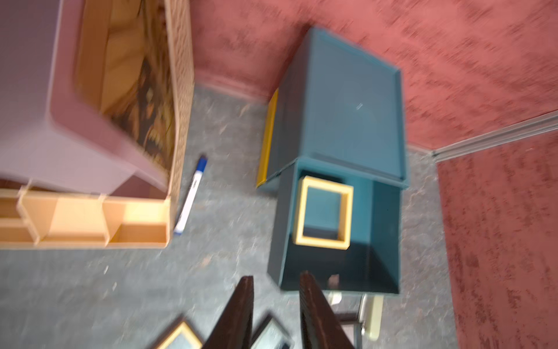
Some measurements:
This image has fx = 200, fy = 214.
Query: L/R offset to the yellow strip at (264, 175) from the tips? Round it.
Result: 2 centimetres to the left.
Query: What is the projected distance from the fingertips to the yellow strip at (264, 175) along the approach direction? Round it.
Result: 27 centimetres.
